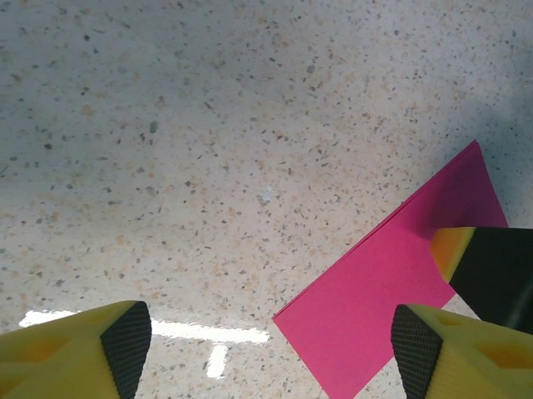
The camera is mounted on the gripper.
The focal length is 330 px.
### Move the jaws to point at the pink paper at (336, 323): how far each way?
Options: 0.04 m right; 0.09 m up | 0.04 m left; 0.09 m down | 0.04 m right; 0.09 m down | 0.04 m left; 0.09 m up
0.04 m right; 0.09 m down

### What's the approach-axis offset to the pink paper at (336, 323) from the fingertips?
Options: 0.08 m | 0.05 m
0.08 m

